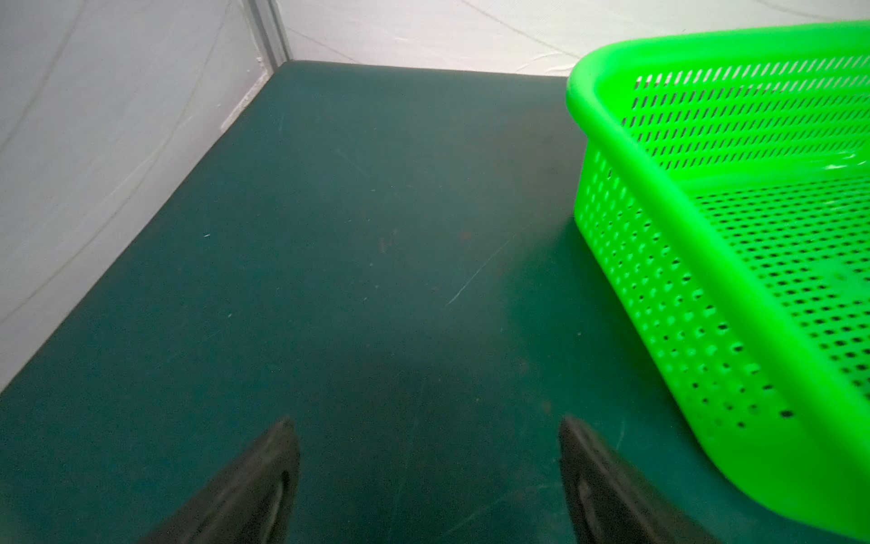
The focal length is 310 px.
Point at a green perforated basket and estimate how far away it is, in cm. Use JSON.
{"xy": [723, 208], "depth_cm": 23.4}
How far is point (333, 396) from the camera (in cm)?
16.6
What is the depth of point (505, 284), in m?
0.204
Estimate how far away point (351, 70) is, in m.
0.386
